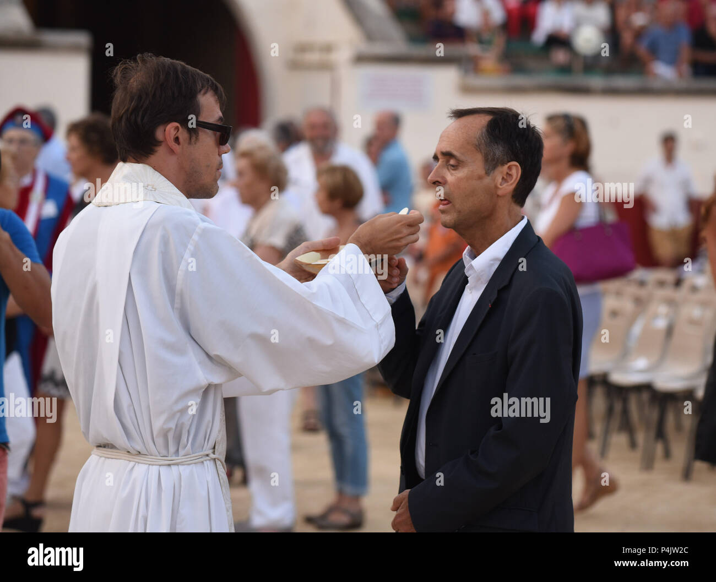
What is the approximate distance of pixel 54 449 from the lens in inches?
225

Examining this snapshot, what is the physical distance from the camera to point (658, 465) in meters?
7.28

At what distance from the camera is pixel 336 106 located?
15328mm

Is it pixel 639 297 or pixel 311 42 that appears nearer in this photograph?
pixel 639 297

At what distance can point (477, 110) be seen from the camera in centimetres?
273

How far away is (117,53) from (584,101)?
10994 mm

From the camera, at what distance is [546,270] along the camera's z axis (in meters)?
2.58

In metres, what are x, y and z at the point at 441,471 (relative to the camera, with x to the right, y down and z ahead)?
(0.23, 0.50, 2.57)

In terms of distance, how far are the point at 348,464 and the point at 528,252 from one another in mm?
3306

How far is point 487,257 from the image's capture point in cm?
274

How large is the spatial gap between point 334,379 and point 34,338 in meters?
3.42

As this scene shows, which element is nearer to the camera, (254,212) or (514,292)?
(514,292)

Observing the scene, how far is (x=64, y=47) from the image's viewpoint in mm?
12977

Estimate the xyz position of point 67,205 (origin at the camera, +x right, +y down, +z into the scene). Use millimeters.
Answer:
(-1769, -523, 5703)

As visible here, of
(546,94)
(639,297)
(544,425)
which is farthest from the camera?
(546,94)

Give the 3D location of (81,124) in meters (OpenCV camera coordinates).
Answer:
(-1.58, -0.95, 5.35)

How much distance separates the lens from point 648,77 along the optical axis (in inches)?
635

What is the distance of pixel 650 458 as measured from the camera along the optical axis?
23.6ft

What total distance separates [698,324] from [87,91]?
367 inches

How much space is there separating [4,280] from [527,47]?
15357 mm

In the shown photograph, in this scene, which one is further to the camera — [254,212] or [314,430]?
[314,430]

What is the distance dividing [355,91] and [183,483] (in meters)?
13.1

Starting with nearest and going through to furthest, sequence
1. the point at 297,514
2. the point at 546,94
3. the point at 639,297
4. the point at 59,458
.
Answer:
the point at 297,514 → the point at 59,458 → the point at 639,297 → the point at 546,94
